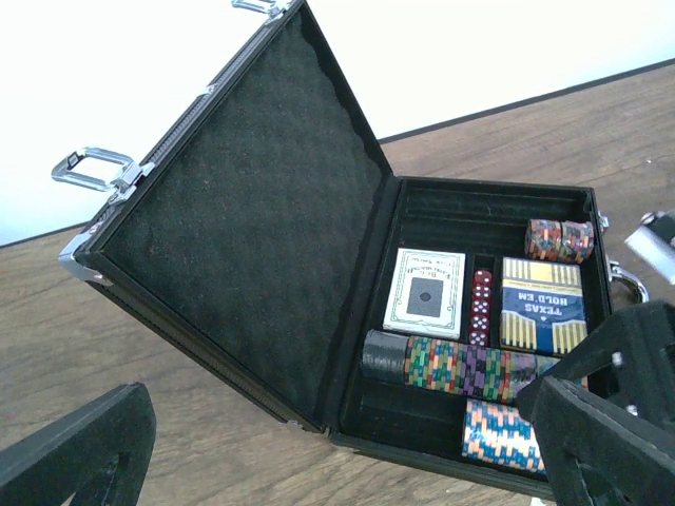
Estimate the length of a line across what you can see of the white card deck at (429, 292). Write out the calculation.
Real size ≈ 6.3 cm
Edges: (390, 289), (461, 296)
Apparent size = √((461 - 390)² + (296 - 289)²) = 71 px
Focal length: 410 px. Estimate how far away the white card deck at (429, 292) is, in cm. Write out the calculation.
Depth = focal length × real size / apparent size = 410 × 6.3 / 71 = 36.4 cm
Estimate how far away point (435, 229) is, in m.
0.440
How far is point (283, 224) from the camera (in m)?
0.314
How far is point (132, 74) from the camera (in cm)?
44.5
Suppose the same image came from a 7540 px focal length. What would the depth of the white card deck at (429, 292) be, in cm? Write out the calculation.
Depth = focal length × real size / apparent size = 7540 × 6.3 / 71 = 669.0 cm
